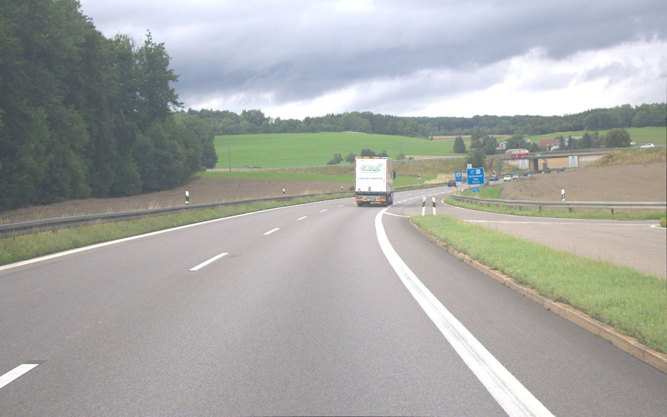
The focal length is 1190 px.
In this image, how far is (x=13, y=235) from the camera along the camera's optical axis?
24.6m

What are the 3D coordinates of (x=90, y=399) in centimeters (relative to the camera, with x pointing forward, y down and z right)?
(865, 141, -175)

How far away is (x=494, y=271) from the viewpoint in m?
21.7

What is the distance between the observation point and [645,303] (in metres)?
13.0

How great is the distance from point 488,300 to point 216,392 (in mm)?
8261

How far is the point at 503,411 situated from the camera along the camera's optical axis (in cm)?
829

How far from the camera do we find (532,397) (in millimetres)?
8818

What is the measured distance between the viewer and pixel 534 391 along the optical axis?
9150 millimetres

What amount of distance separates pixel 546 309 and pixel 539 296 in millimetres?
1507

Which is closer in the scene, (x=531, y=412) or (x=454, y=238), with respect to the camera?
(x=531, y=412)

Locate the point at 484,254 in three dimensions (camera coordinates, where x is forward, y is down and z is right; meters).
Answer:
(23.99, 1.01, 3.08)

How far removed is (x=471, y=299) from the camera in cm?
1668

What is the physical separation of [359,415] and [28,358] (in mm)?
3937

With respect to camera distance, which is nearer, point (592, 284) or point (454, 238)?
point (592, 284)

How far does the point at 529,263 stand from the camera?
795 inches

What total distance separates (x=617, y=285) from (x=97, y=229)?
20.2m

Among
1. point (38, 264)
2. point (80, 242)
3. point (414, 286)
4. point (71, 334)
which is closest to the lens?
point (71, 334)

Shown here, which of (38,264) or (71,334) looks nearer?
(71,334)

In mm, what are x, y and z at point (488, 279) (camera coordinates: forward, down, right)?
(20195, 1261, 2663)

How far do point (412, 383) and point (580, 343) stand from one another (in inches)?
125

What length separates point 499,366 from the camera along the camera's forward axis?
10442 mm

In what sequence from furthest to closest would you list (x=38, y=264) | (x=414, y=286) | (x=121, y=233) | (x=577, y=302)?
1. (x=121, y=233)
2. (x=38, y=264)
3. (x=414, y=286)
4. (x=577, y=302)

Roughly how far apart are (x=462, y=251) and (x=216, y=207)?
3146cm
